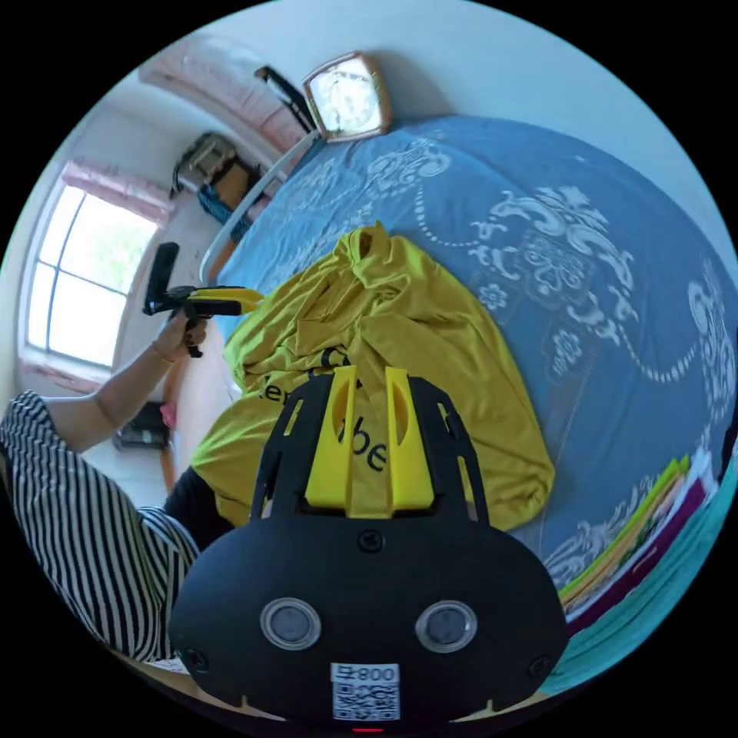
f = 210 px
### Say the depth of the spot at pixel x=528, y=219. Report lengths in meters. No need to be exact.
Approximately 0.26 m

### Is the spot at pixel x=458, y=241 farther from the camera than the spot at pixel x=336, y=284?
No

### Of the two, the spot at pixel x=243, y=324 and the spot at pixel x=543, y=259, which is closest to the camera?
The spot at pixel x=543, y=259

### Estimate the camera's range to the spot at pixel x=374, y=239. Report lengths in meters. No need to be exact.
Approximately 0.38 m

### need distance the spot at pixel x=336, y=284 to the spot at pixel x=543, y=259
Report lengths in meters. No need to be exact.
Approximately 0.39 m

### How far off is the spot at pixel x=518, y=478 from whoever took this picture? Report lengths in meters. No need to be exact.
Approximately 0.21 m

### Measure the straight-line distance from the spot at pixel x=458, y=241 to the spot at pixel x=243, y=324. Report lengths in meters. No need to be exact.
Approximately 0.59 m

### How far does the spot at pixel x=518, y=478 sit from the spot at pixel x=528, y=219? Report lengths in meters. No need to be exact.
Approximately 0.42 m

